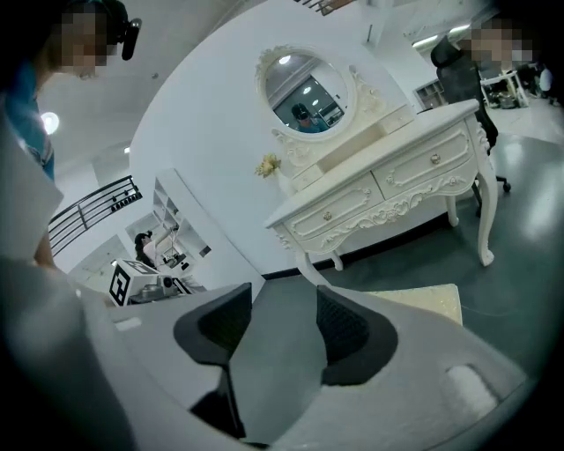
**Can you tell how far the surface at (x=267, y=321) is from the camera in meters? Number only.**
1.154

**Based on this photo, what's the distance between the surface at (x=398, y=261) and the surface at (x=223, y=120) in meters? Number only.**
1.667

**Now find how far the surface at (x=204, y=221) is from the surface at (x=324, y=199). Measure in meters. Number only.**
1.421

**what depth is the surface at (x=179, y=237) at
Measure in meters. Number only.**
1.687

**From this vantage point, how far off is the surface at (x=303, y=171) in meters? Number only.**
0.688

